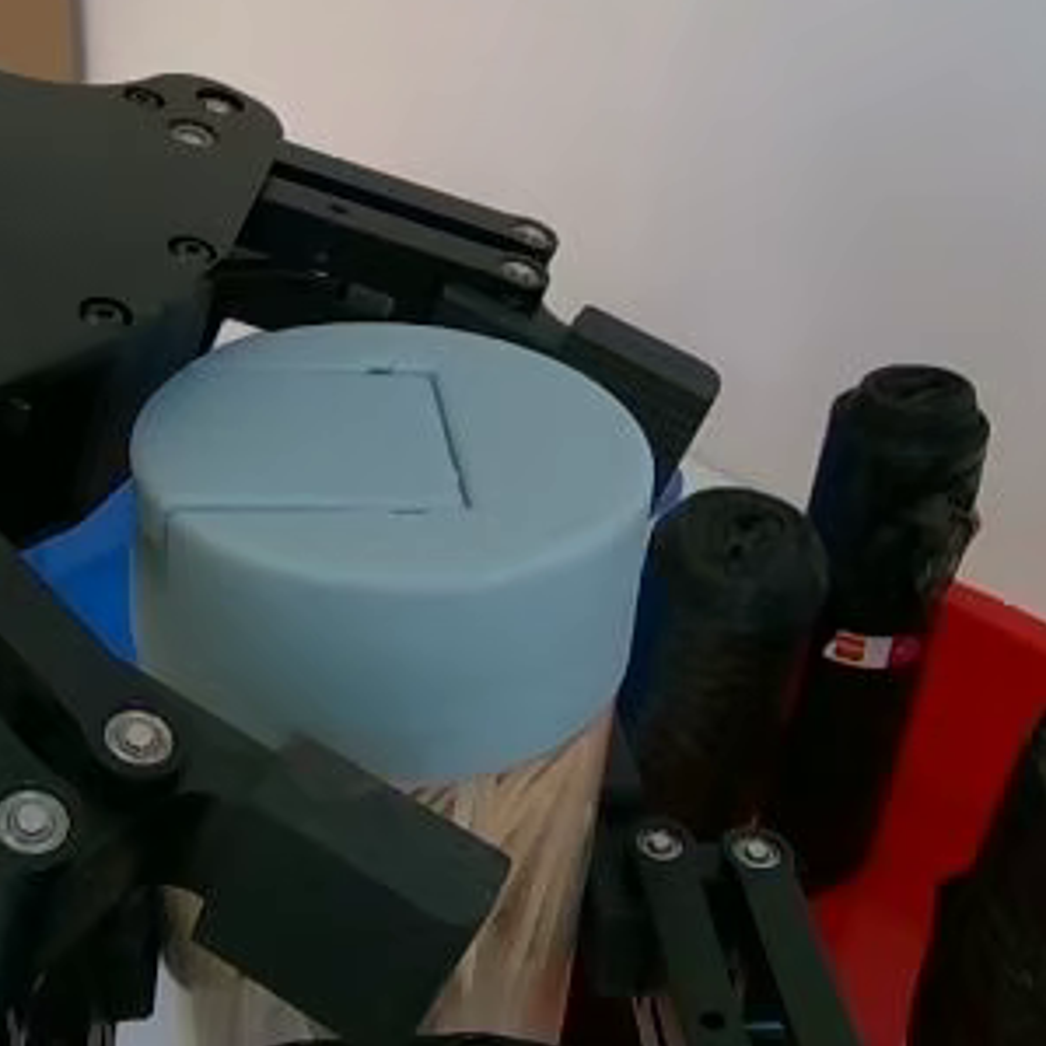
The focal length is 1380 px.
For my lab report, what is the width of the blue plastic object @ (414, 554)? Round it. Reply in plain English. That'd be about 4cm.
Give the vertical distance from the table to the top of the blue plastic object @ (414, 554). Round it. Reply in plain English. It reaches 28cm.
